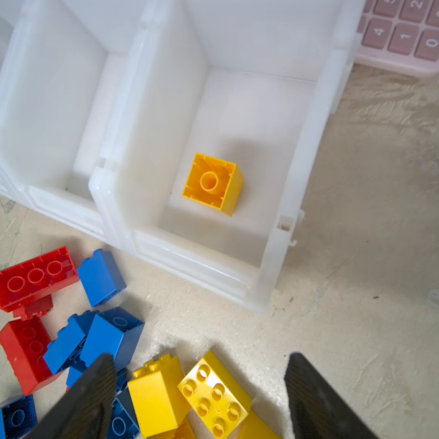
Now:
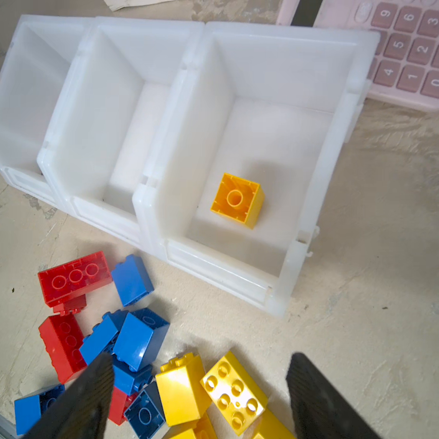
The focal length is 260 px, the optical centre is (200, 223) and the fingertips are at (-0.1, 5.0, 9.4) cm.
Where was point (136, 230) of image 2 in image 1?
[100, 221]
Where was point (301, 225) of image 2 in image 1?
[283, 210]
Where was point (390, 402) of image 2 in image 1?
[382, 398]
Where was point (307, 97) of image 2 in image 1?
[289, 64]
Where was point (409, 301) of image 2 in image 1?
[401, 289]
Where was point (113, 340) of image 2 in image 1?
[81, 345]
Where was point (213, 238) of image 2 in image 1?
[188, 228]
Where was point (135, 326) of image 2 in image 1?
[103, 329]
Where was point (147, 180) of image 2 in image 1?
[104, 163]
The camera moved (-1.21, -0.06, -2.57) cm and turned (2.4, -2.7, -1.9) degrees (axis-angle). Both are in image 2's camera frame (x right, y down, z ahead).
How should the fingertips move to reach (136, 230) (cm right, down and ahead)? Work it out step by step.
Same point in image 1: (100, 221)
Lens distortion: small
With the camera's turn undone = (100, 221) rotated by (-2.4, 2.7, 1.9) degrees = (114, 229)
Parallax in x = 114 - 136 = -22 px
Pixels from centre = 114 - 200 = -86 px
Depth = (focal length * move right - pixels from centre * move ahead) / parallax = (260 * (-1.21) - (-86) * (-2.57)) / (-22) = (-314.6 - 221.02) / (-22) = -535.62 / (-22) = 24.3 cm
Right of the camera = (x - centre x) * depth / focal length = (136 - 200) * 24.3 / 260 = -6.0 cm
Down from the camera = (y - centre y) * depth / focal length = (230 - 223) * 24.3 / 260 = 0.7 cm
From the fingertips = (right, down, depth) - fingertips = (-6.0, 0.7, 24.3) - (-0.1, 5.0, 9.4) = (-5.9, -4.3, 14.9) cm
Between the fingers? no
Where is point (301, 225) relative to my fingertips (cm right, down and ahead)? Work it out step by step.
Same point in image 1: (283, 210)
Lens distortion: small
With the camera's turn undone = (283, 210) rotated by (-2.4, 2.7, 1.9) degrees = (297, 224)
Parallax in x = 297 - 301 = -4 px, too small to triangulate
Depth: about 15.7 cm
Right of the camera = (x - centre x) * depth / focal length = (301 - 200) * 15.7 / 260 = 6.1 cm
Down from the camera = (y - centre y) * depth / focal length = (225 - 223) * 15.7 / 260 = 0.1 cm
From the fingertips = (right, down, depth) - fingertips = (6.1, 0.1, 15.7) - (-0.1, 5.0, 9.4) = (6.2, -4.9, 6.3) cm
Between the fingers? no
